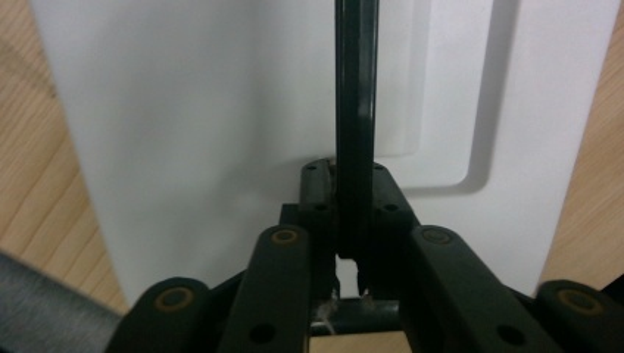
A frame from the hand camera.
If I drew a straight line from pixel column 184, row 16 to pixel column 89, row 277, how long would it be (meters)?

0.130 m or so.

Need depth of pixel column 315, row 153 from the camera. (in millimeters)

The depth is 110 mm.

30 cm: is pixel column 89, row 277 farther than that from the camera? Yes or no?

no

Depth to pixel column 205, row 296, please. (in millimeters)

59 mm from the camera.

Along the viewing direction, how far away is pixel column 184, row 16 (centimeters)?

Pixel column 184, row 16 sits about 9.6 cm away.

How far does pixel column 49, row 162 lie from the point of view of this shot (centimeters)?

13.1 cm or so.

